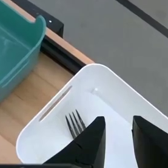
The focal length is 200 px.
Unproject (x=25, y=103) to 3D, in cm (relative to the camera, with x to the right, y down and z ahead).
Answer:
(-8.4, 2.8, 29.2)

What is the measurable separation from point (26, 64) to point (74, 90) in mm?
69

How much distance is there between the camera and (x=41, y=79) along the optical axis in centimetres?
30.7

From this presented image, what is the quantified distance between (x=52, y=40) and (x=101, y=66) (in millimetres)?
110

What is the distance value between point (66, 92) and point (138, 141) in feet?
0.53

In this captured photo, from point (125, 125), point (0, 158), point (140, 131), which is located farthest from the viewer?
point (125, 125)

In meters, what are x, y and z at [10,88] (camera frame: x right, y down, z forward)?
(-0.095, 0.007, 0.267)

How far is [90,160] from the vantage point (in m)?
0.06

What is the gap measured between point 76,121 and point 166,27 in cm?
146.4

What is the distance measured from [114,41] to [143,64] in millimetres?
259

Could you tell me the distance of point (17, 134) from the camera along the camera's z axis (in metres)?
0.28

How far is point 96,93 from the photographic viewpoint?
298 mm

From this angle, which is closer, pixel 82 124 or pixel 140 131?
pixel 140 131

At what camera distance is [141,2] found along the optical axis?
60.49 inches

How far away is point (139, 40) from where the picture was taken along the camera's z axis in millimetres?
1406

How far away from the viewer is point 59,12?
1.38 m

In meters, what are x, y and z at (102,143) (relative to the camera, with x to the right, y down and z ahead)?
(0.007, 0.024, 0.078)

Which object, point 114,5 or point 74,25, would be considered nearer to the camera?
point 74,25

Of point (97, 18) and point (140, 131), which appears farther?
point (97, 18)

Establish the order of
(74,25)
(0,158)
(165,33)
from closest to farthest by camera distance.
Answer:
(0,158) < (74,25) < (165,33)

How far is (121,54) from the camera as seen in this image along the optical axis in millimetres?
1340

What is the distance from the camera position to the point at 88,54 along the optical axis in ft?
4.27

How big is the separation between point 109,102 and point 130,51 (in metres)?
1.14
